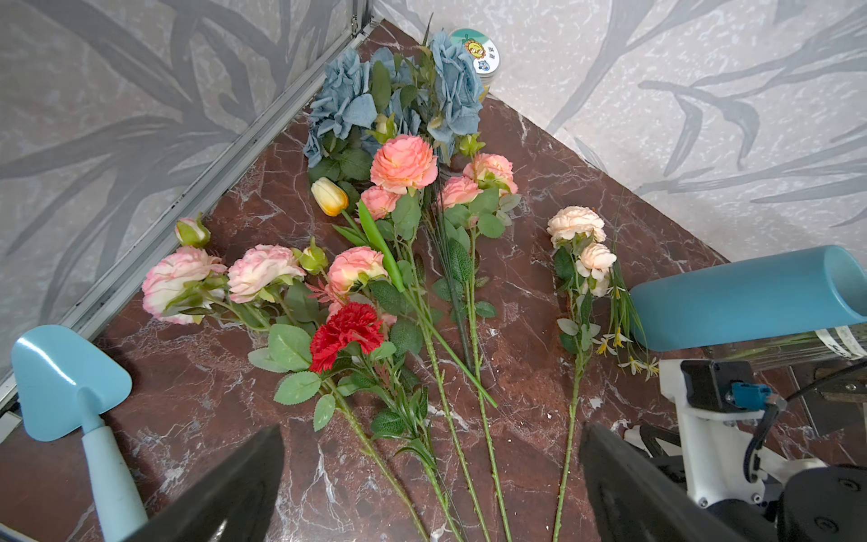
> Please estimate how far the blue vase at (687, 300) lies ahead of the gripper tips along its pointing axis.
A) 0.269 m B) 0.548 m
A
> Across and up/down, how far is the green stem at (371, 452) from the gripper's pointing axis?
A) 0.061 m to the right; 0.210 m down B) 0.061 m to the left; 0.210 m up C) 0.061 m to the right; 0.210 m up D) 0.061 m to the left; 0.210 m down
D
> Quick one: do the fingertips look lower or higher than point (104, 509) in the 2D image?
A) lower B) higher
B
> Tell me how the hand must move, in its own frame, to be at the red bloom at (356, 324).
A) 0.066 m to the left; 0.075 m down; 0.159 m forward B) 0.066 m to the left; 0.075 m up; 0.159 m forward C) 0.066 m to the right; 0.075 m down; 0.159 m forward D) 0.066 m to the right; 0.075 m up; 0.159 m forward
A
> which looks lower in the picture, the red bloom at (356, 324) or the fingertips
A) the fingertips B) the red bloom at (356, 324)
A
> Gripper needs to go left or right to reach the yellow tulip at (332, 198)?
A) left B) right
A
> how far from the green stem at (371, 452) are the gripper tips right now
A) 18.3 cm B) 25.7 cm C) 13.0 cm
B
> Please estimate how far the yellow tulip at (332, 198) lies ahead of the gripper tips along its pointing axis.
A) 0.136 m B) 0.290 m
B
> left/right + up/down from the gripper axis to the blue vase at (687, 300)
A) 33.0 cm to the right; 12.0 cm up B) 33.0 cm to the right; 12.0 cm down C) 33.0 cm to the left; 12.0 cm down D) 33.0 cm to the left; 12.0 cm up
B
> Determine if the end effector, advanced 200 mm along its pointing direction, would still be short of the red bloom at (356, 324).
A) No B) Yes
A
